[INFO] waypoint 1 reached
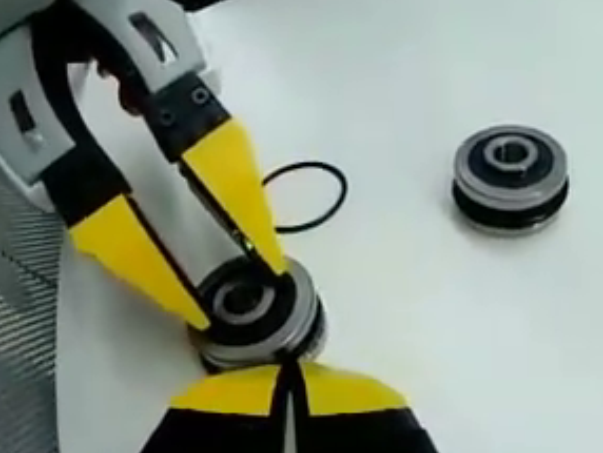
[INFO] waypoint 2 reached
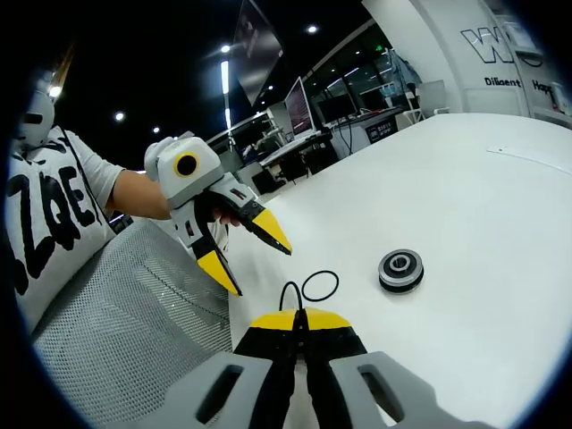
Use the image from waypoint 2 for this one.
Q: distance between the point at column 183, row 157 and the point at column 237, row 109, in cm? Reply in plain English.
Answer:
The actual distance between the point at column 183, row 157 and the point at column 237, row 109 is close to 471.3 cm.
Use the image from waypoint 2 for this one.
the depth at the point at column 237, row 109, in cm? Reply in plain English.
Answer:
The distance between the lens and the point at column 237, row 109 is 387.4 cm.
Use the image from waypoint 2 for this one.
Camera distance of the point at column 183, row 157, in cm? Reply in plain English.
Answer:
Along the camera's viewing axis, the point at column 183, row 157 is 16.6 cm out.
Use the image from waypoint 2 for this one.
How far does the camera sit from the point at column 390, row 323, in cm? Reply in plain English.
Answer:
From the lens, the point at column 390, row 323 is about 12.1 cm away.
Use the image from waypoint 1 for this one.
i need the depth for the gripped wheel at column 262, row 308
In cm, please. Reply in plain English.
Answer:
Measured from the camera, the gripped wheel at column 262, row 308 is 12.6 cm away.
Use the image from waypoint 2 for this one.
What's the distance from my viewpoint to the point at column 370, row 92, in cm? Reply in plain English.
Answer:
The distance from the camera to the point at column 370, row 92 is 233.8 cm.
